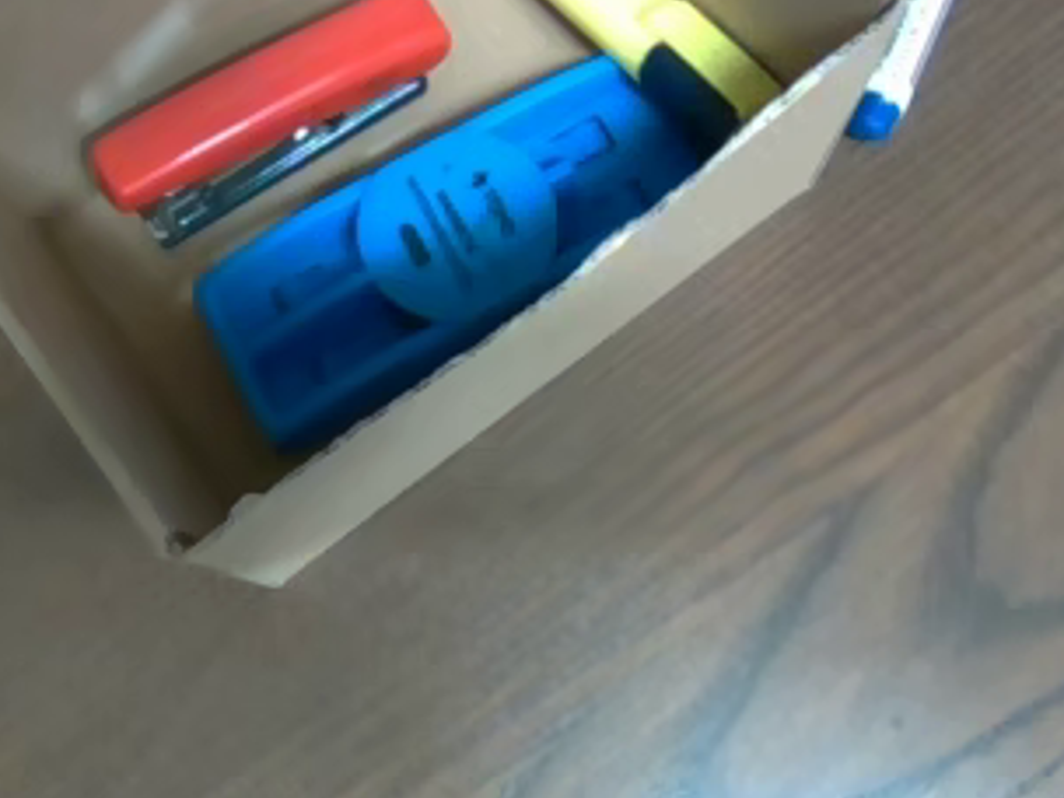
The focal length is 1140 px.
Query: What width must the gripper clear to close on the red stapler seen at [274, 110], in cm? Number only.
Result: 3.2
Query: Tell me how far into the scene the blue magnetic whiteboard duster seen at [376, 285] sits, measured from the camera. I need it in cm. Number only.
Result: 30.2
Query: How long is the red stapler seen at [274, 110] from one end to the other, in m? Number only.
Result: 0.102
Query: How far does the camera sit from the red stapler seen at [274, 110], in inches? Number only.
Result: 11.9
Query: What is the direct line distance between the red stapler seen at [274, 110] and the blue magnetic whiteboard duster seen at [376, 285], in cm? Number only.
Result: 5.5
